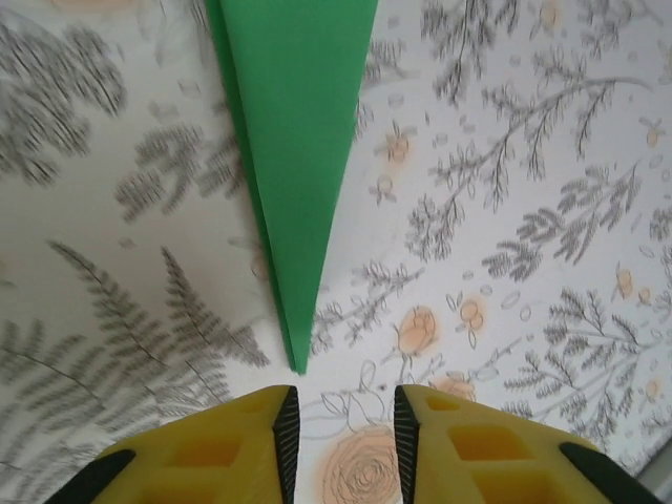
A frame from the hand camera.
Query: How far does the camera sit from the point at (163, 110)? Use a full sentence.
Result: The camera sees the point at (163, 110) at a depth of 4.7 in.
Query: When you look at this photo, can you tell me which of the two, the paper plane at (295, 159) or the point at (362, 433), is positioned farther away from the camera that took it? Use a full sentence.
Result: Of the paper plane at (295, 159) and the point at (362, 433), the one farther from the camera is the point at (362, 433).
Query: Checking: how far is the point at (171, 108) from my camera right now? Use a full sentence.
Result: The distance between the lens and the point at (171, 108) is 4.7 in.
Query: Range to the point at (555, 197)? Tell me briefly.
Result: The camera depth at the point at (555, 197) is 7.2 in.
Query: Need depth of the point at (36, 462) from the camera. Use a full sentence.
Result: The camera is separated from the point at (36, 462) by 4.4 in.
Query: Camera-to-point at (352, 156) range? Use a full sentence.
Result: Measured from the camera, the point at (352, 156) is 5.6 in away.
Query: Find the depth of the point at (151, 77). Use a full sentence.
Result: Measured from the camera, the point at (151, 77) is 4.6 in away.
